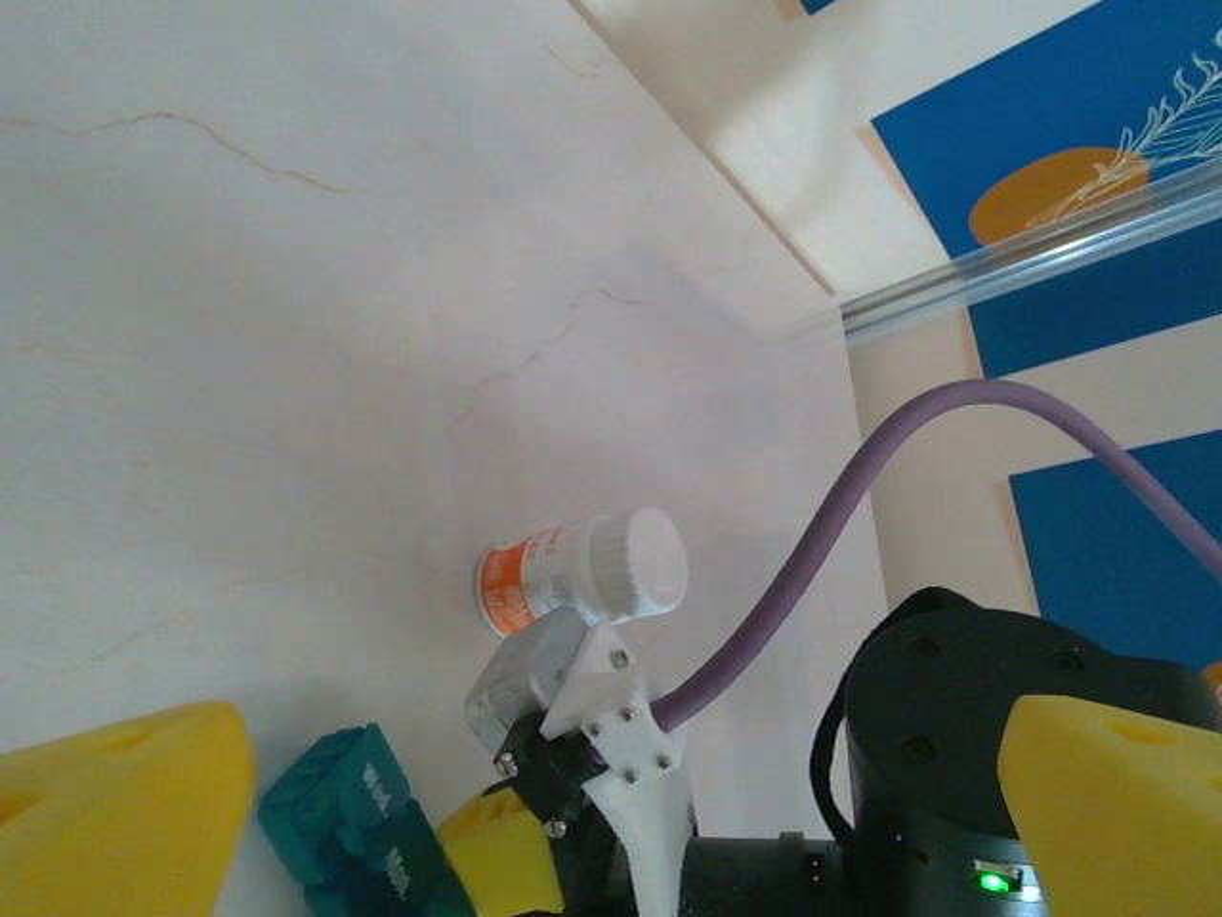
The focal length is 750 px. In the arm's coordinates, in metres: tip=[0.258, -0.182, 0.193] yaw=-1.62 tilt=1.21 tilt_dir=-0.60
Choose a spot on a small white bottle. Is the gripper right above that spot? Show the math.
Small white bottle: at (617, 568)
Spot straight below the gripper: (52, 794)
Offset right in the image ≈ 0.132 m
Offset up in the image ≈ 0.080 m
Image right, in the arm's axes = (cos(yaw), sin(yaw)) = (cos(-1.62), sin(-1.62)) = (-0.049, -0.999)
Image up, in the arm's axes = (-sin(yaw), cos(yaw)) = (0.999, -0.049)
Move = offset right * image right + offset up * image up = 0.132 * (-0.049, -0.999) + 0.080 * (0.999, -0.049) = (0.073, -0.136) m
Target = tip + move = (0.258, -0.182) + (0.073, -0.136) = (0.331, -0.318) m
Length of the move = sqrt(0.073^2 + (-0.136)^2) = 0.154 m
Lined up (within 0.02 m)? 0.154 >= 0.02, so no
